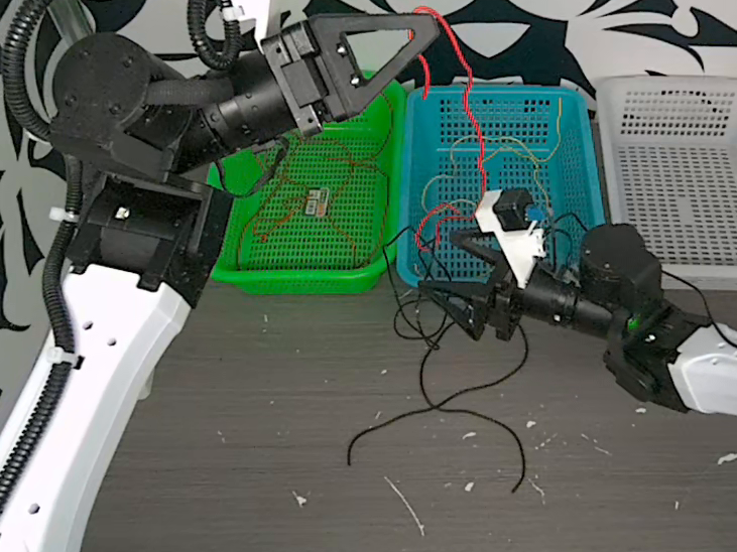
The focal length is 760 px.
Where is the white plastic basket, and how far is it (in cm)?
(708, 180), 116.3 cm
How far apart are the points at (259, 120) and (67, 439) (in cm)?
21.5
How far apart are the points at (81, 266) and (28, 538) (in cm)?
15.3
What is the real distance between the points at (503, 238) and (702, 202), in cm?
53.9
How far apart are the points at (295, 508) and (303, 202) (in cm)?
44.4
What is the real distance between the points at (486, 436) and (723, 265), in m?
0.419
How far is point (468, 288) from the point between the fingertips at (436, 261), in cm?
7.9
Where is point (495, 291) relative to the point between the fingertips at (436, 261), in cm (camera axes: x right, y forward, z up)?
5.8, -6.9, -2.3
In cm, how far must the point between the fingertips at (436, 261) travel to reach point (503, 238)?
10.9
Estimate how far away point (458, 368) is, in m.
0.967
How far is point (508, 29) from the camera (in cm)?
115.3
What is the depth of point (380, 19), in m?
0.493
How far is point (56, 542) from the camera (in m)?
0.412
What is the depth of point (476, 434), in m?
0.910
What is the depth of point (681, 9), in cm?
113.8
